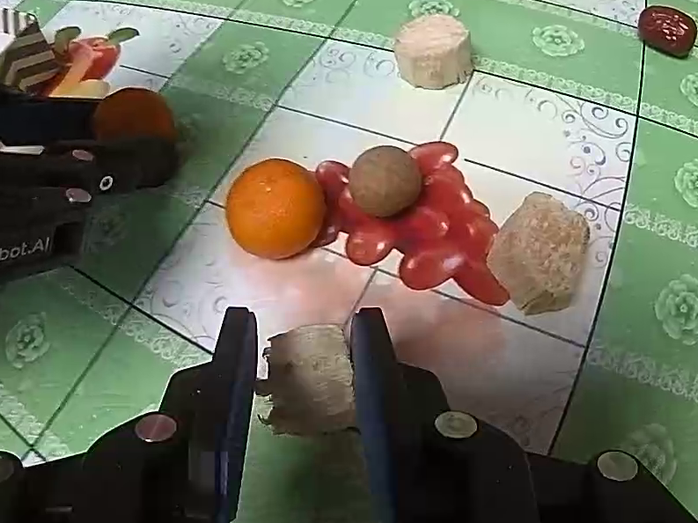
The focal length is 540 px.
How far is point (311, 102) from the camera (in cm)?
21.1
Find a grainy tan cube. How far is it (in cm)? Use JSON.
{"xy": [537, 252], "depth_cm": 13.4}
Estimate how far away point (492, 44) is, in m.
0.213
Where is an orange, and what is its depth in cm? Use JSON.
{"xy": [273, 200], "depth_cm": 15.8}
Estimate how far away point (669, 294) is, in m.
0.134
